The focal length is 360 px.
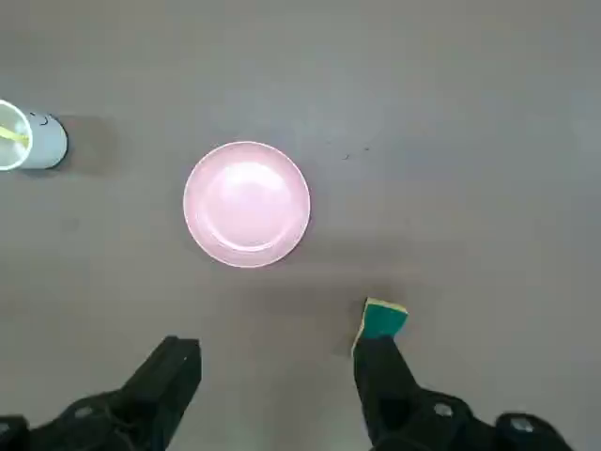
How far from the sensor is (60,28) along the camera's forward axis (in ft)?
1.818

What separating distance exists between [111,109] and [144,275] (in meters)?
0.274

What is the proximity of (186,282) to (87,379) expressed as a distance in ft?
0.839

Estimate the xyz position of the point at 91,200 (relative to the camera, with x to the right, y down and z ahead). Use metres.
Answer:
(-0.348, -0.047, 0.592)

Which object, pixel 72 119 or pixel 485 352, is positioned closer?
pixel 72 119

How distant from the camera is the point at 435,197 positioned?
0.590 meters

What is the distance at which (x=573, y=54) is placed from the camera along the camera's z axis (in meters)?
0.557

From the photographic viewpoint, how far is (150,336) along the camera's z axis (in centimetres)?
62.5

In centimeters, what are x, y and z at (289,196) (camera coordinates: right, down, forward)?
(-2.2, -5.2, 58.5)

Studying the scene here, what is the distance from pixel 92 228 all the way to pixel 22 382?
31.2cm

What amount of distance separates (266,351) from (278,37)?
0.514 meters

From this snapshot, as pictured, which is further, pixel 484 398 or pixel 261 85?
pixel 484 398

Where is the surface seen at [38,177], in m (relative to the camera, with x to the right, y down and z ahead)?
(-0.431, -0.085, 0.587)

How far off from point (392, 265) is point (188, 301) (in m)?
0.351

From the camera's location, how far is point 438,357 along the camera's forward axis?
2.069 ft

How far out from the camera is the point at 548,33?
55.3 centimetres

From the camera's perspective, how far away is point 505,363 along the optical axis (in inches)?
24.85

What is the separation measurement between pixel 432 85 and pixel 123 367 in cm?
70.2

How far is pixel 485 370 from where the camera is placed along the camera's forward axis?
633 mm

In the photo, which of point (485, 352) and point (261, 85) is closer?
point (261, 85)

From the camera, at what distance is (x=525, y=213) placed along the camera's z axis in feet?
1.948
